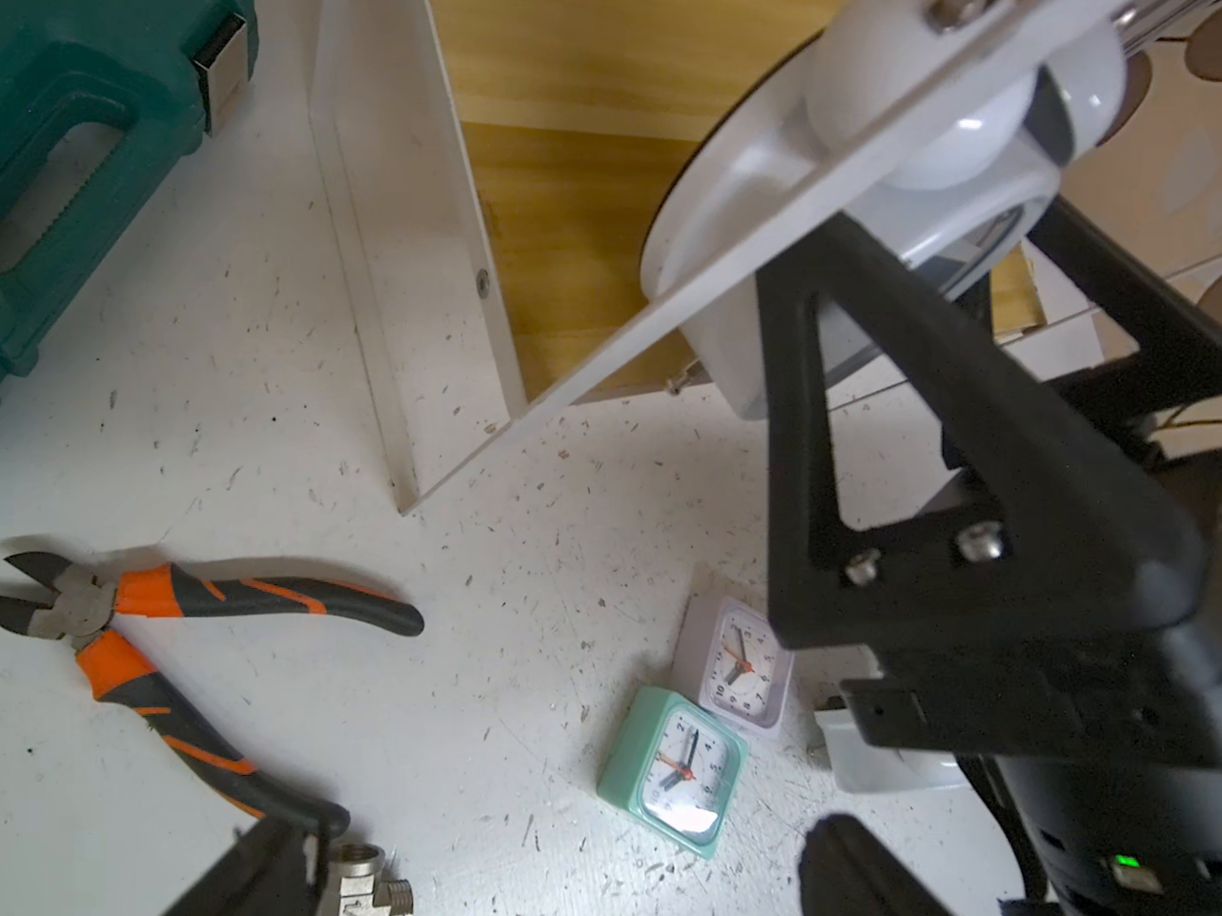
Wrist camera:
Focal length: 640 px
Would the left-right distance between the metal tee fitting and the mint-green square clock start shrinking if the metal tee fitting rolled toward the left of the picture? no
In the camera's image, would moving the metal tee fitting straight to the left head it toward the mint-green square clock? no
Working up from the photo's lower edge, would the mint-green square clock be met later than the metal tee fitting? yes
